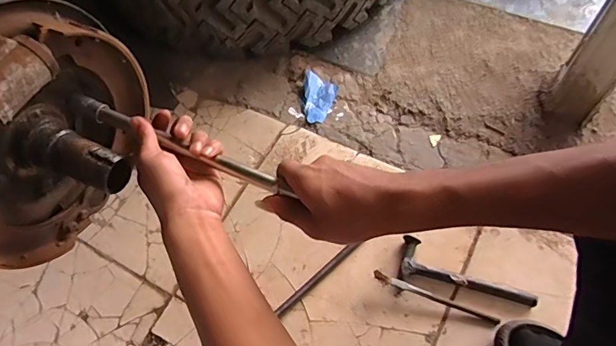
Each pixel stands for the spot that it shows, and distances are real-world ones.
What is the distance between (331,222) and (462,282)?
42.0 centimetres

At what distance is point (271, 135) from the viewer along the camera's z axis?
877mm

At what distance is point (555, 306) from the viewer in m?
0.72

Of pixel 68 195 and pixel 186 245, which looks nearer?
pixel 186 245

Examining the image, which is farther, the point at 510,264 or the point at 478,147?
the point at 478,147

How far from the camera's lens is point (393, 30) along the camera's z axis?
3.293 ft

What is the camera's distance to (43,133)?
417 millimetres

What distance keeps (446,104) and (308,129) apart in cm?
27.3

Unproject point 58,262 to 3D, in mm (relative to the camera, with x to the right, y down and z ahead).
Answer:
(-437, 158, 752)

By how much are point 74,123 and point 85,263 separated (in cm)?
37.4

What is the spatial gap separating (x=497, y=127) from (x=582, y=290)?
18.38 inches

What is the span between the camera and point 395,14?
102.3 cm

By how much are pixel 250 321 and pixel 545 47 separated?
2.887 ft

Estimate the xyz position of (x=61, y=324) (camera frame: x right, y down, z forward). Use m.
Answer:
(-0.405, 0.250, 0.704)

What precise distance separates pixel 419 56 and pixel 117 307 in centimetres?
76.0

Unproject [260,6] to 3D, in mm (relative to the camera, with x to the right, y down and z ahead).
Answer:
(-91, -314, 840)

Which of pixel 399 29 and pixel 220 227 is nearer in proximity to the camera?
pixel 220 227

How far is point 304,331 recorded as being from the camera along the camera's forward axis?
2.272 ft

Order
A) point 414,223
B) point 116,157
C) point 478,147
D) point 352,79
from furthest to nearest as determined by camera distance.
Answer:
point 352,79 > point 478,147 > point 116,157 > point 414,223

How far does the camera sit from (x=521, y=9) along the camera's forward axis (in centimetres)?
101.7

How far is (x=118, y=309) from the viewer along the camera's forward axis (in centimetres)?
71.8

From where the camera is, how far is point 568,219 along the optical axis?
33.0cm

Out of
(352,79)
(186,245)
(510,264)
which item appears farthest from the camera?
(352,79)
